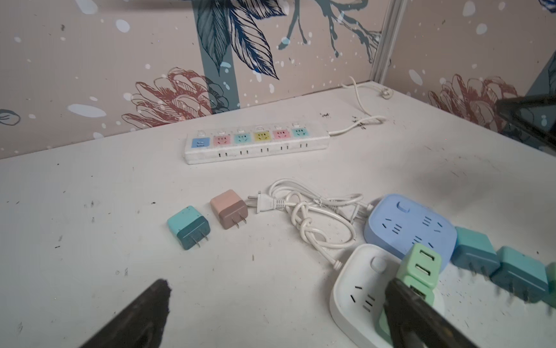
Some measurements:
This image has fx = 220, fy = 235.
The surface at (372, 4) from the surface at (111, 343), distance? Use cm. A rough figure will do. 92 centimeters.
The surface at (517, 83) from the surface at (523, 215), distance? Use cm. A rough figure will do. 37 centimeters.
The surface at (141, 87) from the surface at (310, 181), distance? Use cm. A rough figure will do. 46 centimeters.
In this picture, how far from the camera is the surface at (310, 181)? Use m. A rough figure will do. 0.41 meters.
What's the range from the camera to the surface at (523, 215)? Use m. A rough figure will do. 0.36 meters.
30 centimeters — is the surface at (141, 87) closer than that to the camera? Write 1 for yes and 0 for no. 0
